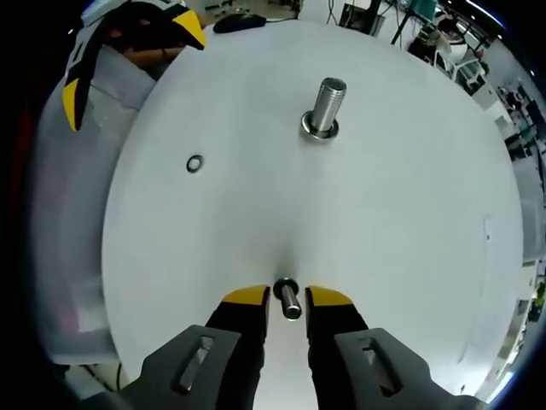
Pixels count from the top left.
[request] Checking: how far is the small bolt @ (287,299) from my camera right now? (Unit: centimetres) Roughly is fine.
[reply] 11
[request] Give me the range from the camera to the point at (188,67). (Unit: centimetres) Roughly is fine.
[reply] 19
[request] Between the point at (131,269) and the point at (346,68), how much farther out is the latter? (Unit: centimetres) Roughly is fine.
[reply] 7
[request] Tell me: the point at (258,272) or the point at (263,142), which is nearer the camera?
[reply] point at (258,272)
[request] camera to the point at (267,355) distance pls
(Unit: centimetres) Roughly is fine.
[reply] 12
